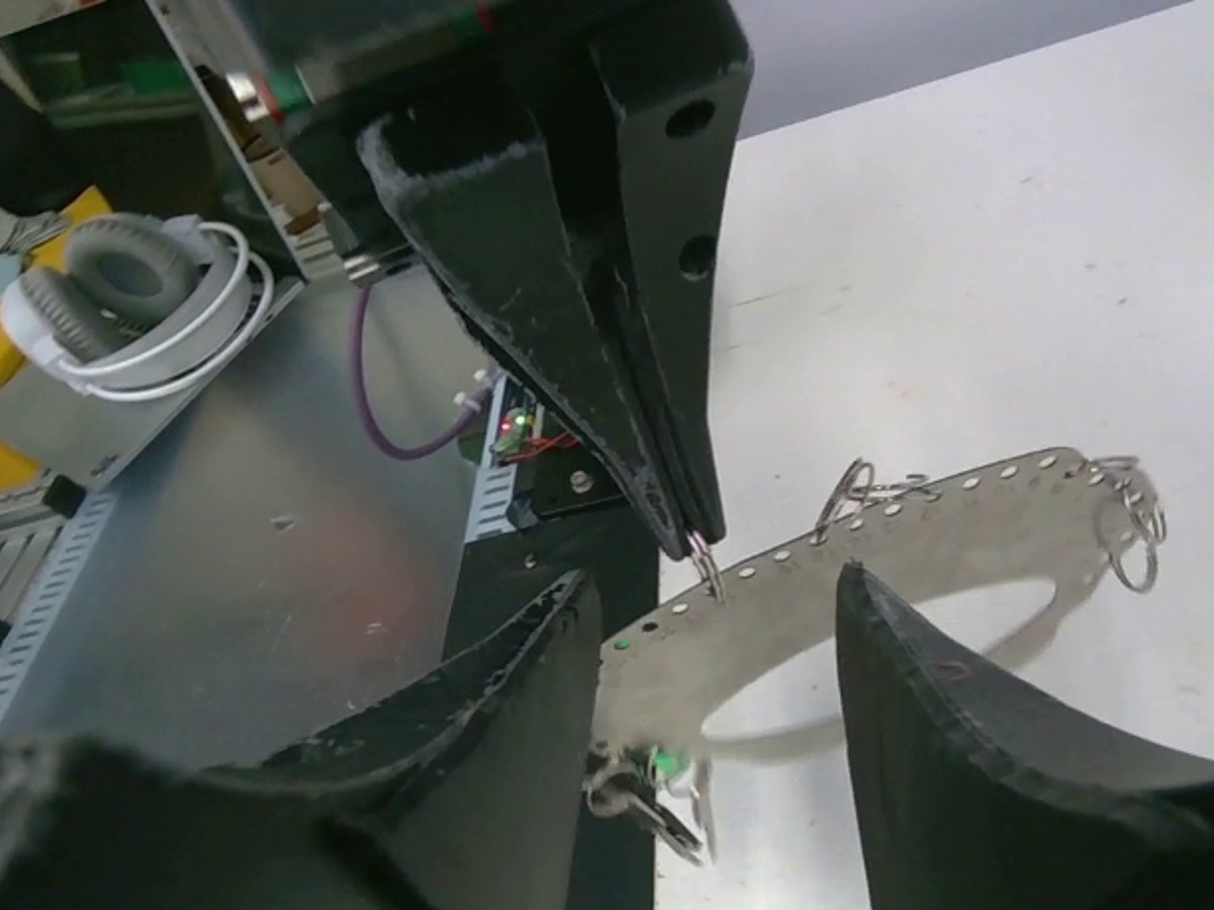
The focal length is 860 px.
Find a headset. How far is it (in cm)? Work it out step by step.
Position in the image: (157, 293)
Endpoints: (55, 379), (229, 227)
Apparent span = sqrt((229 - 55)**2 + (379 - 227)**2) = 231 px
Real span ~ 18.8 cm
Distance = focal length * real span / apparent span = 860 * 18.8 / 231 = 70.0 cm
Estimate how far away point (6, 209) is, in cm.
232.4
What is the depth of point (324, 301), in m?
0.750
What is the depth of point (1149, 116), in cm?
56.4
